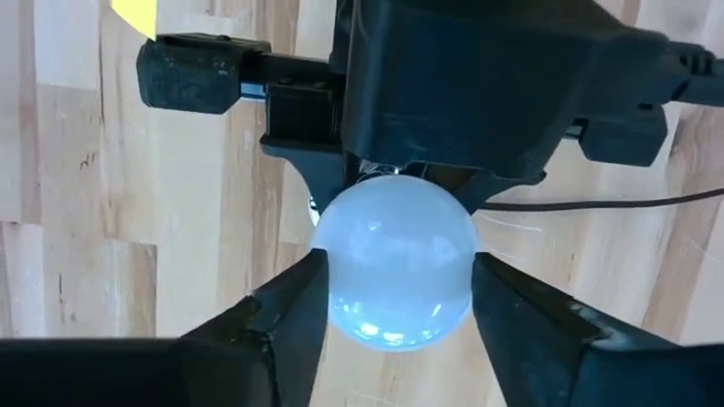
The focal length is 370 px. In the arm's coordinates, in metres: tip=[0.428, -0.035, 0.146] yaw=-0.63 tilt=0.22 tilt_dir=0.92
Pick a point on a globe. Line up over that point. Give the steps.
Globe: at (389, 271)
Where the gripper would land: (401, 266)
Offset right in the picture ~ -0.004 m
Offset up in the picture ~ -0.002 m
Picture right, in the arm's axes = (cos(yaw), sin(yaw)) = (cos(-0.63), sin(-0.63)) = (0.808, -0.589)
Picture up, in the arm's axes = (-sin(yaw), cos(yaw)) = (0.589, 0.808)
Move = offset right * picture right + offset up * picture up = -0.004 * (0.808, -0.589) + (-0.002) * (0.589, 0.808) = (-0.004, 0.001) m
Goal = tip + move = (0.428, -0.035) + (-0.004, 0.001) = (0.424, -0.034) m
Distance to move = sqrt((-0.004)**2 + 0.001**2) = 0.004 m
Lined up before the move (within 0.02 m)? 0.004 < 0.02, so yes
